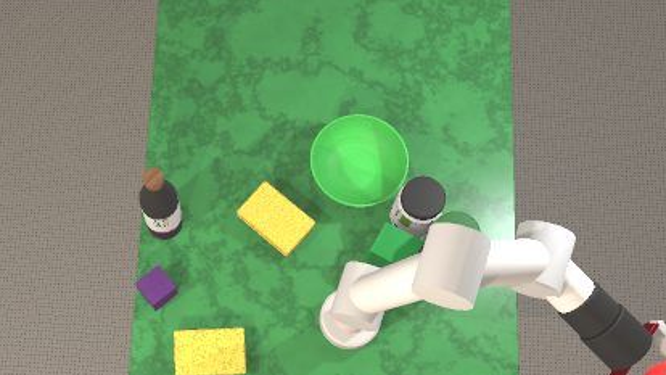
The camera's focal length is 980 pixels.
The distance from the camera to the sponge at pixel (275, 219) exceeds that to the spot at (562, 261) by 0.33 m.
In the real scene, the sponge at pixel (275, 219) and the bottle at pixel (160, 205) are separated by 0.22 m, point to point.
Between the spot at (116, 213) and the bottle at pixel (160, 205), the more distant from the lens is the spot at (116, 213).
The block at pixel (393, 247) is at a depth of 1.56 m.
The range from the camera to the spot at (370, 198) is 1.65 m.
For the spot at (250, 105) versus the spot at (587, 251), closer to the camera is the spot at (250, 105).
The image puts the spot at (259, 230) at a depth of 1.60 m.
A straight line from the spot at (259, 230) to the spot at (370, 198) would be 0.19 m long.
